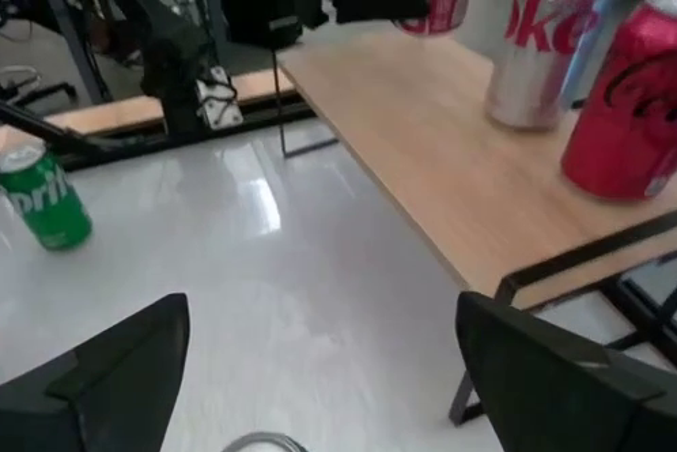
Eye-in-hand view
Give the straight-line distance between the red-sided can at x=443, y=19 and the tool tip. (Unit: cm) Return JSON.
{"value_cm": 36.8}

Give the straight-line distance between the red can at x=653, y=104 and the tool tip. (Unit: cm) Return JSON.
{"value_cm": 26.4}

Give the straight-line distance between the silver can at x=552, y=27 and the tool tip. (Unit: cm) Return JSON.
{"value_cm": 32.4}

